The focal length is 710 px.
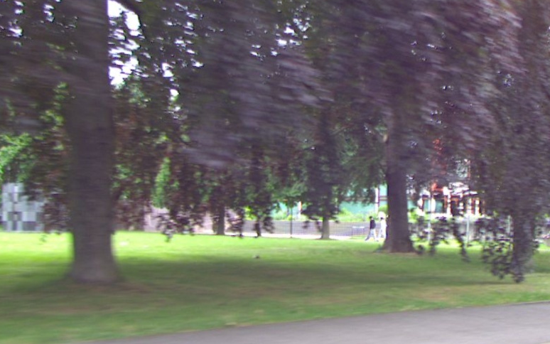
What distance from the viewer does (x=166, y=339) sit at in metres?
7.75

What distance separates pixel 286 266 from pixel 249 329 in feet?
33.3

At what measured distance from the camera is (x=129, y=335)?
7.90 m

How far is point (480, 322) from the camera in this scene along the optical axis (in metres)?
9.68

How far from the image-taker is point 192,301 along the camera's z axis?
35.0 feet

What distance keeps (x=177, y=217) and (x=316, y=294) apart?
30.7ft

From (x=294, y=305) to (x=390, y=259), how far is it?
1345 cm

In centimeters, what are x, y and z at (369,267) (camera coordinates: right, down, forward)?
(262, 254, 1924)

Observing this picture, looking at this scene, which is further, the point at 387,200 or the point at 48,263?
the point at 387,200

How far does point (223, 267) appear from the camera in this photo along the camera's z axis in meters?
18.0

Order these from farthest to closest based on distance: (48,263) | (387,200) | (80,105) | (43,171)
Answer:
1. (387,200)
2. (48,263)
3. (43,171)
4. (80,105)

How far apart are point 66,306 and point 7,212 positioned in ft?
104

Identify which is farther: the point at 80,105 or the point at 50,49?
the point at 80,105

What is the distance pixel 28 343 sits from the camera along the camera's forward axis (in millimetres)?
7312

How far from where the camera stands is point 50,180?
15.8 metres

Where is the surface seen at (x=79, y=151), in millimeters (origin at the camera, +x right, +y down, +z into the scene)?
(-3235, -319, 11835)

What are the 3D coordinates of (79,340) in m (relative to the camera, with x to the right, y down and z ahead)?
(-2.09, 1.73, 7.45)

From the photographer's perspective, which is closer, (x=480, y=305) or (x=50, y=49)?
(x=50, y=49)

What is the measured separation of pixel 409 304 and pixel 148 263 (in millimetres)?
9457

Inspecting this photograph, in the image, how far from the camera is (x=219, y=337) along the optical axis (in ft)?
26.0

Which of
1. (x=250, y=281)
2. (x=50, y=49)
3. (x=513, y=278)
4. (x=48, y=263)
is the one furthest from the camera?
(x=48, y=263)

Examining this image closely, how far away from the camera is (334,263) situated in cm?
2065

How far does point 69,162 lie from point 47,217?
24.7 ft
